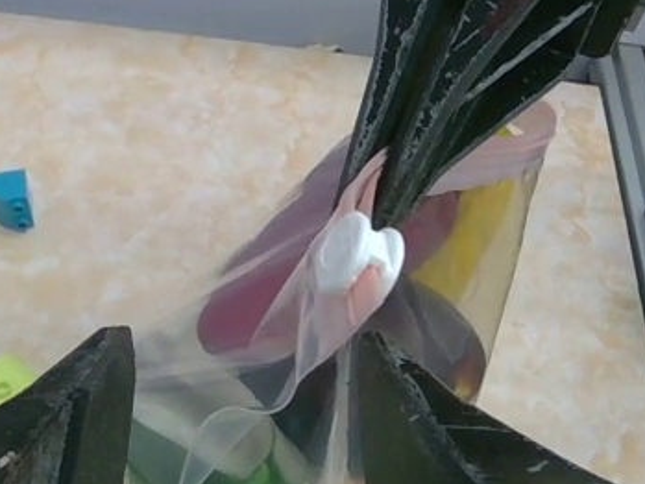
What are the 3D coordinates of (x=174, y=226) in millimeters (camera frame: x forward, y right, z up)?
(576, -109, 11)

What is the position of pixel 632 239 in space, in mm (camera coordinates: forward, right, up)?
(613, 226, 2)

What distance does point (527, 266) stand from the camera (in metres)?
0.58

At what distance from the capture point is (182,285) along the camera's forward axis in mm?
539

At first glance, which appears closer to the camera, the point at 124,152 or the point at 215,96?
the point at 124,152

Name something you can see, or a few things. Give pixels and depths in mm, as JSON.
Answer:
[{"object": "blue block", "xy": [10, 200], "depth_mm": 536}]

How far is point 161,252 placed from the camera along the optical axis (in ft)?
1.83

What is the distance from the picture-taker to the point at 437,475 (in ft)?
0.28

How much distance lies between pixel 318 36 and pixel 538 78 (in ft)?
2.04

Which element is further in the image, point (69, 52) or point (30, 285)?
point (69, 52)

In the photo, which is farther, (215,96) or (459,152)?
(215,96)

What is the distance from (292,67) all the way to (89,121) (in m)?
0.19

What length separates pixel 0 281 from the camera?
52.4 cm

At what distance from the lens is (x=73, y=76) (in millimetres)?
683

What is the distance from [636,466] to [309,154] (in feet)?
1.05

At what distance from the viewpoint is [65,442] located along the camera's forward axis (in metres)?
0.09

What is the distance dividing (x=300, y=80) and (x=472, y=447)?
0.64 metres

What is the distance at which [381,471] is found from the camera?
11.9 cm
